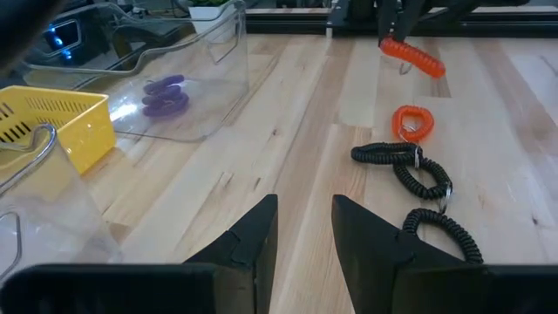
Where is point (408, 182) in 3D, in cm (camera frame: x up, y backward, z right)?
(-2.0, -24.0, 10.9)

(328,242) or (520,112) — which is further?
(520,112)

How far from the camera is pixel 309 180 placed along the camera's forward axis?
10.28 inches

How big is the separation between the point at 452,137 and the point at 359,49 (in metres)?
0.263

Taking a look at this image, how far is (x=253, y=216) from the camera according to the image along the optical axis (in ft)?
0.275

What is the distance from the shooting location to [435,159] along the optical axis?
0.270m

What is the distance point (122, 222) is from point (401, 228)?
230mm

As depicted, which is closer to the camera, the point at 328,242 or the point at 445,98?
the point at 328,242

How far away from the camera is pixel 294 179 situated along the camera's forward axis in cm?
26.4

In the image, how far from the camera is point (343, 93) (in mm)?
376

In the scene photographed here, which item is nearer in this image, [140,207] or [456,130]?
[140,207]

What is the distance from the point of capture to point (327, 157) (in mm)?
284

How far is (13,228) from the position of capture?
6.50 inches

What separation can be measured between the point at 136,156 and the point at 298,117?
0.189 metres

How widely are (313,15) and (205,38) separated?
1.303 feet

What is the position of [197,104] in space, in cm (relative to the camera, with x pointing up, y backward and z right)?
(7.5, -38.5, -11.3)

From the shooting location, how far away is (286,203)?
0.798 feet
